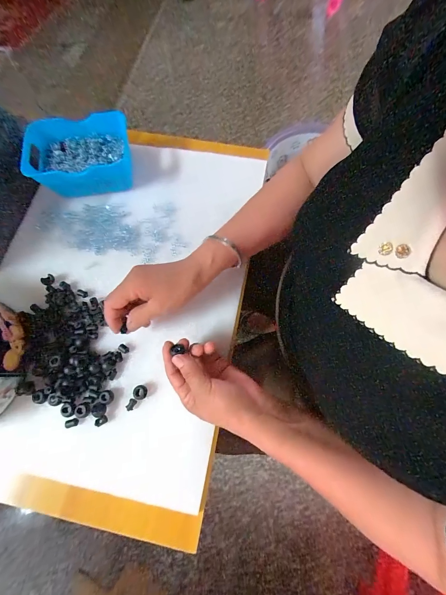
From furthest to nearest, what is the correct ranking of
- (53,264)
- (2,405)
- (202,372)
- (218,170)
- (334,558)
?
1. (334,558)
2. (218,170)
3. (53,264)
4. (2,405)
5. (202,372)

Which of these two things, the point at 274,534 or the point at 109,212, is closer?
the point at 109,212

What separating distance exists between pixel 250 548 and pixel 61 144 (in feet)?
3.42

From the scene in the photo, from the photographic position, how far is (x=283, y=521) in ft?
2.40

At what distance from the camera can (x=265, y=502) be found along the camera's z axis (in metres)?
0.74

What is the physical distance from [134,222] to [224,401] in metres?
0.30

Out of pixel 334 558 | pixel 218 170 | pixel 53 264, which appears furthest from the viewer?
pixel 334 558

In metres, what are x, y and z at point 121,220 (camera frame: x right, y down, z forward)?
(-0.162, -0.123, 0.412)

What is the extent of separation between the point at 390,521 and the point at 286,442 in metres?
0.11

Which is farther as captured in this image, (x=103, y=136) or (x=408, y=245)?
(x=103, y=136)

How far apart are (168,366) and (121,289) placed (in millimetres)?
106

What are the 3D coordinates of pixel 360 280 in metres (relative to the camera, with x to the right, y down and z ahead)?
(0.104, -0.013, 0.195)

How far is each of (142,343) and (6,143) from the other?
13.96 inches

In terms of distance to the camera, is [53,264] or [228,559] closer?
[53,264]

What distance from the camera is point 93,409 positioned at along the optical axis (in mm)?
324

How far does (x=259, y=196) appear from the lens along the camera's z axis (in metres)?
0.35

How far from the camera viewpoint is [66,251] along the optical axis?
0.40 meters

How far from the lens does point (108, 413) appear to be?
335mm

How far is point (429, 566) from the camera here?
0.23m

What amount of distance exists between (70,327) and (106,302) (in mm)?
101

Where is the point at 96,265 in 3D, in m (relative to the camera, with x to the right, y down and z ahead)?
(-0.194, -0.048, 0.395)

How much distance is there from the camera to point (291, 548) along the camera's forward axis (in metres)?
0.71

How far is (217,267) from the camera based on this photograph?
318mm
